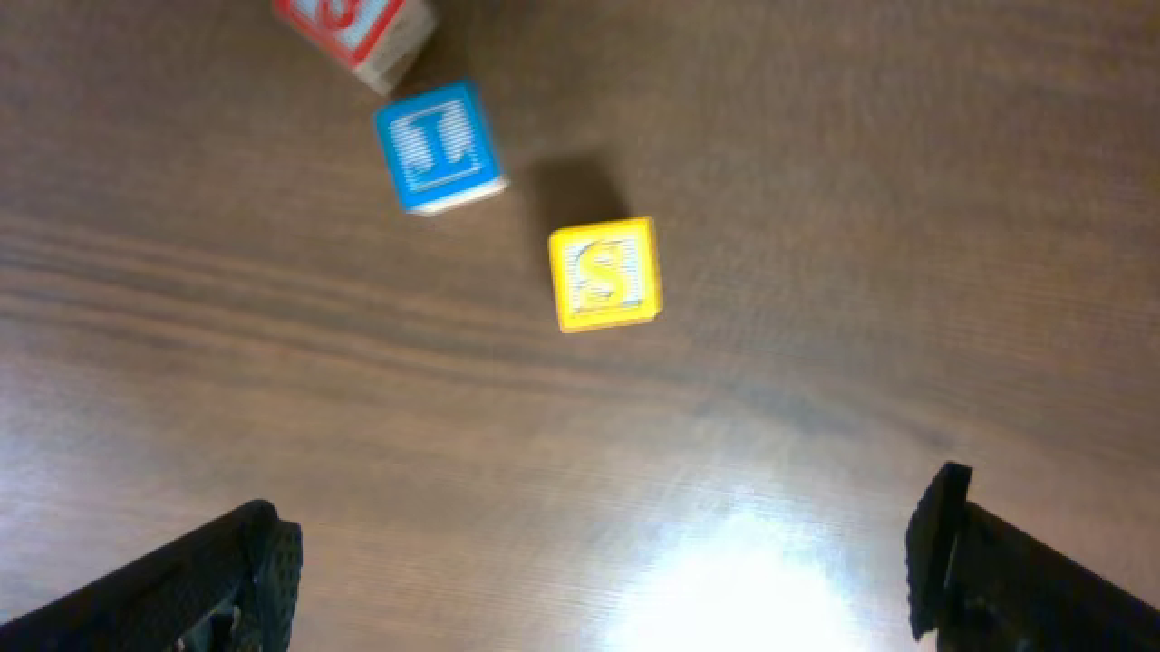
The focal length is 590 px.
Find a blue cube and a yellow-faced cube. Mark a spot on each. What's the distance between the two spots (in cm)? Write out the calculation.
Blue cube: at (432, 125), depth ≈ 17.3 cm
Yellow-faced cube: at (606, 272), depth ≈ 18.1 cm
Gap across the image ≈ 6.7 cm
Depth gap = 18.1 - 17.3 = 0.8 cm
Total distance = √(gap across the image² + depth gap²) = √(6.7² + 0.8²) = 6.7 cm
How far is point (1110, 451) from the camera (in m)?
0.22
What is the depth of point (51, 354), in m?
0.21
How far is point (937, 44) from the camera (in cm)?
20.2
